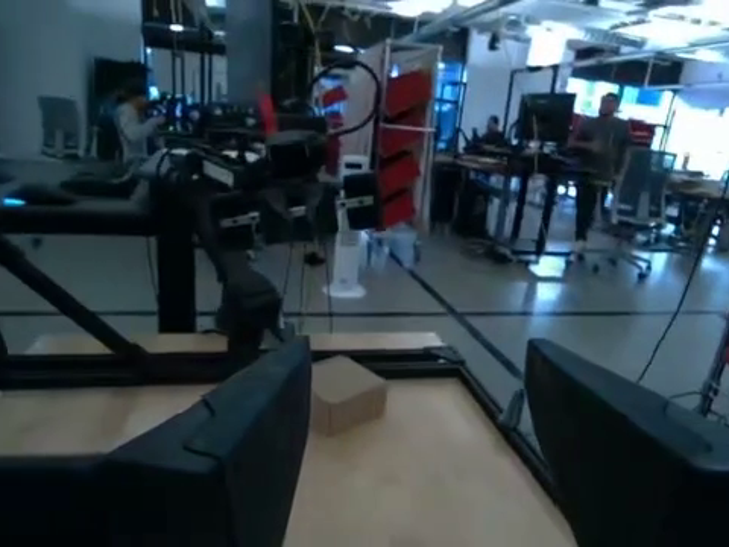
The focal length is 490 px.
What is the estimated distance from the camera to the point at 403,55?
3.958 meters

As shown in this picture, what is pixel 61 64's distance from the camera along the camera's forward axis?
476.3cm

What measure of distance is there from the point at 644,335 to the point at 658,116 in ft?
10.536

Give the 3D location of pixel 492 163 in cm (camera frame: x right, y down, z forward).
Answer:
(120.5, -103.3, 462.0)

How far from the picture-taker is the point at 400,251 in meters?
4.441

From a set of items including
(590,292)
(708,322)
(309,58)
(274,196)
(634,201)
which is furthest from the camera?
(634,201)

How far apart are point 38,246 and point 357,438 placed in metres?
3.832

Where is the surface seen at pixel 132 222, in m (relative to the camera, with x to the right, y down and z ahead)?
(-0.491, -0.108, 1.043)

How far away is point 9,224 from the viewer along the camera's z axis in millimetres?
973

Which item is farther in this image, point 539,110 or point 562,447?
point 539,110

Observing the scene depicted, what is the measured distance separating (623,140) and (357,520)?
15.957 ft

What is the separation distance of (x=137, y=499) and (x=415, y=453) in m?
0.656

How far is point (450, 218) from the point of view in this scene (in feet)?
17.548

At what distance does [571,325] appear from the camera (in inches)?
126.23

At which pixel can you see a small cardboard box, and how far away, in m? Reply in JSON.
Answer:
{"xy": [343, 394], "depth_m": 0.682}

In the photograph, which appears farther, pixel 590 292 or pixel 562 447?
pixel 590 292

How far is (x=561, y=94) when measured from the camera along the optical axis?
3.976 metres

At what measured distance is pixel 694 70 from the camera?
5186mm
